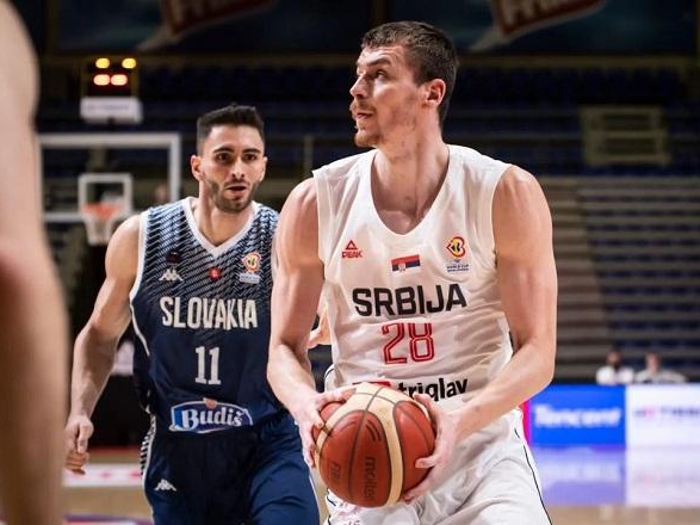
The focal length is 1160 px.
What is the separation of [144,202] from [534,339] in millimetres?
11786

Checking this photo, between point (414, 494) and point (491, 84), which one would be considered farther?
point (491, 84)

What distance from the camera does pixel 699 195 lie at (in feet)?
55.7

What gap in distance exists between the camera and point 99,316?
4244 millimetres

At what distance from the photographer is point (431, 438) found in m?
2.71

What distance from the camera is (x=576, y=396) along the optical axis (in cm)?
1269

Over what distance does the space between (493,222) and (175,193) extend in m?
8.45

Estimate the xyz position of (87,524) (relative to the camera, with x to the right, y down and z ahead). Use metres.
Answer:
(-1.61, 1.61, 7.17)

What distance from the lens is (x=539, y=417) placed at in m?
12.7

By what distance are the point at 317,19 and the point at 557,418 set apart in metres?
7.95

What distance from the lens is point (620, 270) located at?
16.3m

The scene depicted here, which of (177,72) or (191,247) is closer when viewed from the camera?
(191,247)

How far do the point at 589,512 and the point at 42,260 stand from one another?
748cm

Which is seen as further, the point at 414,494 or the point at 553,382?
the point at 553,382

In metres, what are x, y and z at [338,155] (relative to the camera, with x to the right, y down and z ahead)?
(-0.17, -1.54, 16.80)

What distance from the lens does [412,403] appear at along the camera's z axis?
274 cm

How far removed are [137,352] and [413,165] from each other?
1453 millimetres

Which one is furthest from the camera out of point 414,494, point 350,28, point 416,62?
point 350,28

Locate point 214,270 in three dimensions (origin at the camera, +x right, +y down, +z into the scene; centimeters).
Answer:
(-50, 3, 426)

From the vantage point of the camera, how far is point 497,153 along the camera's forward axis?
17.2m

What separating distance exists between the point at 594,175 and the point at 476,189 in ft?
48.0

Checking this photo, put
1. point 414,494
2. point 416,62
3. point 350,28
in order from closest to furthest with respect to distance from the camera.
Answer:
point 414,494 → point 416,62 → point 350,28

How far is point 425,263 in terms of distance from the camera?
3.17 m
